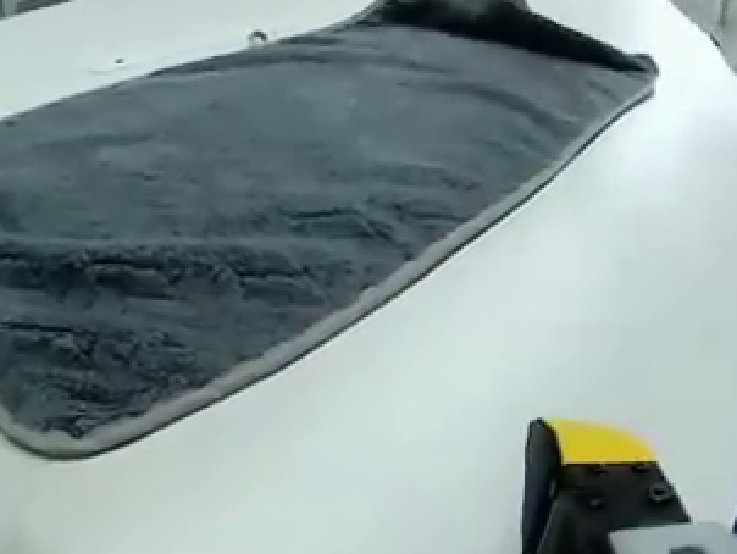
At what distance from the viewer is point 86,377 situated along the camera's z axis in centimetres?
15.7

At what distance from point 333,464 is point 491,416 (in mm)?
57

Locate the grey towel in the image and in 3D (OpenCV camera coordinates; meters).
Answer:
(272, 189), at (-0.050, -0.046, 0.262)

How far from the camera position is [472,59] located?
0.478m

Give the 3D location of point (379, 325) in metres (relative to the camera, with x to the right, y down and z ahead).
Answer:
(0.005, 0.019, 0.202)

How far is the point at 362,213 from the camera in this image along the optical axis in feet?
0.824

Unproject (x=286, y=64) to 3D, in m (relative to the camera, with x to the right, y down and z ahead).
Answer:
(-0.069, -0.191, 0.433)

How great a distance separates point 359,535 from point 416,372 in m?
0.066

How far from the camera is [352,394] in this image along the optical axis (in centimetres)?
17.6

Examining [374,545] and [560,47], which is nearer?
[374,545]

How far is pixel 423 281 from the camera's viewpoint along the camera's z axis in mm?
225

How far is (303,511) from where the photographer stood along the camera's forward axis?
139mm

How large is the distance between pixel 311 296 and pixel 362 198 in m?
0.077

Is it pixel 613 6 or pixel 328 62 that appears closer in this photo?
pixel 328 62

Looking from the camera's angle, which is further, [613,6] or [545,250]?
[613,6]

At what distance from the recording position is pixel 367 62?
45.1 cm

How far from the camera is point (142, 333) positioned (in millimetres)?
176

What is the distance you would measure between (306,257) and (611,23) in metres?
0.918
